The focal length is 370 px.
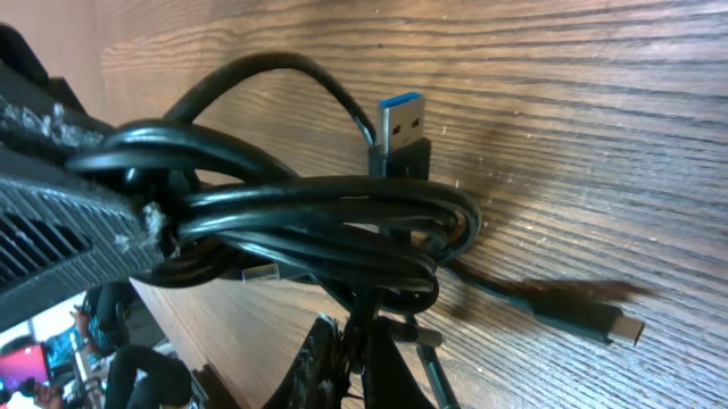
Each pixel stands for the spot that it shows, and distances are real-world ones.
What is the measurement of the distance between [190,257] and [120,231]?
0.027 m

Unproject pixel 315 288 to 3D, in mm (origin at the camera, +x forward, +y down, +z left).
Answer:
(240, 55, 29)

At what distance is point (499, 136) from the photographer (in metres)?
0.135

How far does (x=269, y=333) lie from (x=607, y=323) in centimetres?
25.0

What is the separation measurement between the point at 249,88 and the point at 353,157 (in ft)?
0.385

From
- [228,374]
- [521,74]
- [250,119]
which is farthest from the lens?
[228,374]

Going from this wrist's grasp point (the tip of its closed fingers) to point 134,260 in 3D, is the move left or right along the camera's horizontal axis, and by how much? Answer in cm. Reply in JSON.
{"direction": "left", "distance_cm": 4.6}

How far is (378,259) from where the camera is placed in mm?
92

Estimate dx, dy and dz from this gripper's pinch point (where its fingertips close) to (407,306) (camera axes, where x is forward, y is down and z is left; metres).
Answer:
(0.024, -0.002, -0.015)

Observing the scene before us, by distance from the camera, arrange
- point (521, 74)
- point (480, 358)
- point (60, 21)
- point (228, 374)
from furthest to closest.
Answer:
point (60, 21)
point (228, 374)
point (480, 358)
point (521, 74)

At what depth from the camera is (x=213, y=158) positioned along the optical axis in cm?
7.3

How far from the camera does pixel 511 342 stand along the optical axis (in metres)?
0.144

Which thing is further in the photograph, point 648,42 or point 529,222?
point 529,222

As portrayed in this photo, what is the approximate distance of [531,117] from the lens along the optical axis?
12.7 centimetres

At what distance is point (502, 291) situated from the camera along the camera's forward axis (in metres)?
0.143

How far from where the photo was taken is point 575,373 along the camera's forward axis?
0.129 meters

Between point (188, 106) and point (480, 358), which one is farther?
point (480, 358)

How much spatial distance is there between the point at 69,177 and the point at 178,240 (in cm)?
2.2

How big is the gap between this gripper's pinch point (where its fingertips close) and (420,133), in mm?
55

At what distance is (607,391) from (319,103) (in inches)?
7.13

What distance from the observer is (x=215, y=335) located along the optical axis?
39.9 cm

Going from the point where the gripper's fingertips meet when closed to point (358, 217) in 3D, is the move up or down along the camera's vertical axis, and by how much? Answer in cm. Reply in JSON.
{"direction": "up", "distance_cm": 3.2}

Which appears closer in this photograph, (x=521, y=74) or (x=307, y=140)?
(x=521, y=74)

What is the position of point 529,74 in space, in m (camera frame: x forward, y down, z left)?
(0.125, -0.044, -0.057)

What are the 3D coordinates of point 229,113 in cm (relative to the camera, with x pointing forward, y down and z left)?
(29.1, -7.1, 10.4)

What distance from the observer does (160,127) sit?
7.1 cm

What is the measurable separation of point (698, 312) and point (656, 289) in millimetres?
10
